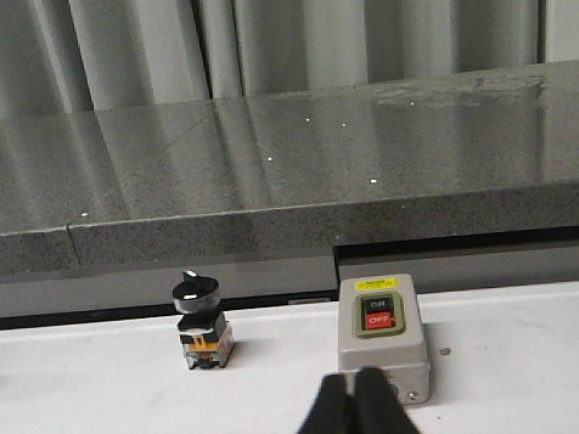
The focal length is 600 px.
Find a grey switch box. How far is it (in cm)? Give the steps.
Location: (383, 339)
Edge pixels: (338, 339), (426, 339)
Apparent size = 426 - 338 = 88 px
Physical size: about 5.7 cm
Depth = focal length * physical size / apparent size = 600 * 5.7 / 88 = 38.9 cm
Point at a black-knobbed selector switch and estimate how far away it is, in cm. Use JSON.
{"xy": [201, 323], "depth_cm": 44.5}
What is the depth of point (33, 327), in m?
0.565
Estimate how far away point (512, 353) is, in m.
0.441
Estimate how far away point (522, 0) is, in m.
1.025
